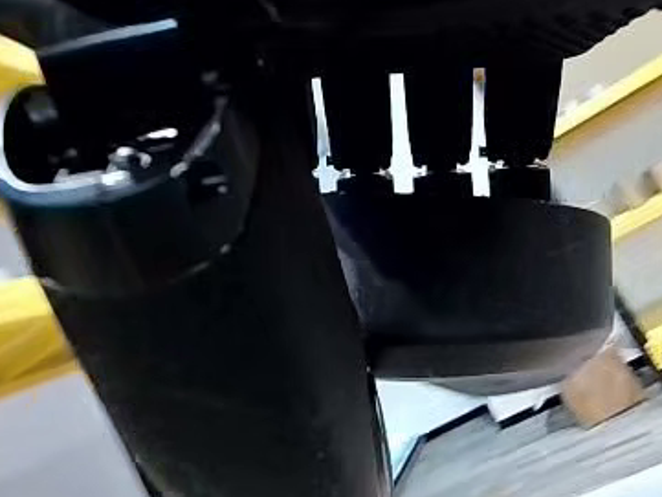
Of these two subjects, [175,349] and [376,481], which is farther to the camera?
[376,481]

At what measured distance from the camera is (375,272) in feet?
0.320

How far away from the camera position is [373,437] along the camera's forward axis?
0.293 feet

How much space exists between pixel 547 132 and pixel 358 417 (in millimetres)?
70

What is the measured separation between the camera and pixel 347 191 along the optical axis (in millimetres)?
109

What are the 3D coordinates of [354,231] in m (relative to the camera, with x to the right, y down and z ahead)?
(0.004, -0.003, 0.100)

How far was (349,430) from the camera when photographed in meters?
0.081

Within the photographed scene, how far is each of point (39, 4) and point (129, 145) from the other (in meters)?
0.020

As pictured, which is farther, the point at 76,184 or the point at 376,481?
the point at 376,481

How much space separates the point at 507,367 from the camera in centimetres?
9.9

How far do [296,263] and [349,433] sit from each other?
0.093 feet

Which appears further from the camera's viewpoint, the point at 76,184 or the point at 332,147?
the point at 332,147

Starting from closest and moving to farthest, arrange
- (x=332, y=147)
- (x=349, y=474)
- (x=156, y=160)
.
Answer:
1. (x=156, y=160)
2. (x=349, y=474)
3. (x=332, y=147)

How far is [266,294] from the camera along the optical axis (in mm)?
68

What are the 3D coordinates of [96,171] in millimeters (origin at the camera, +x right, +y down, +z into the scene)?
(-27, -9, 64)

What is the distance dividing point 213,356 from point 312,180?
0.084ft

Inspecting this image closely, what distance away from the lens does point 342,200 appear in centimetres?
10.1

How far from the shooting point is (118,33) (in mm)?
62

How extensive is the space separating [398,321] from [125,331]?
0.044 meters

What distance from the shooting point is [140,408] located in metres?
0.076

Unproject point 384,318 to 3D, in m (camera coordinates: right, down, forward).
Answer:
(0.009, 0.012, 0.094)

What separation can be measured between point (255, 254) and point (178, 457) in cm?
3.3

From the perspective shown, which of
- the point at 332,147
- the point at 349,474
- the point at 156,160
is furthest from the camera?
the point at 332,147
